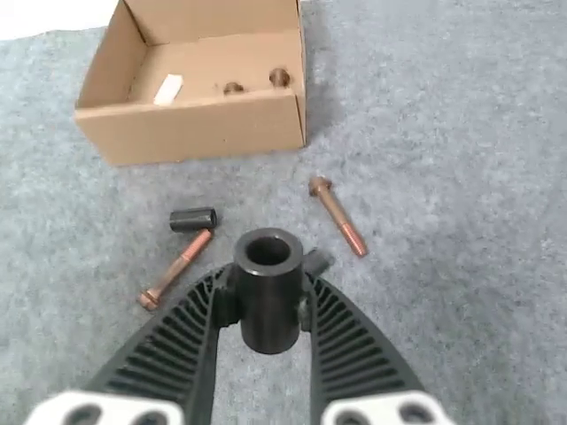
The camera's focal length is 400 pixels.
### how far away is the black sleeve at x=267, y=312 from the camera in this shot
Roughly 12 centimeters

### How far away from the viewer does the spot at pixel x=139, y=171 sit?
Roughly 37 centimeters

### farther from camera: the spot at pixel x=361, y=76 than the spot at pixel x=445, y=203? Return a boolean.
True

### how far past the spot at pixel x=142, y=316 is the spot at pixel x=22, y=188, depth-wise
Roughly 8 centimeters

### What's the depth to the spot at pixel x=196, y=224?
Roughly 32 centimeters

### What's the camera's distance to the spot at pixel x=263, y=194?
Roughly 34 centimeters

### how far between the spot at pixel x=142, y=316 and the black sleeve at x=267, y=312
Roughly 21 centimeters

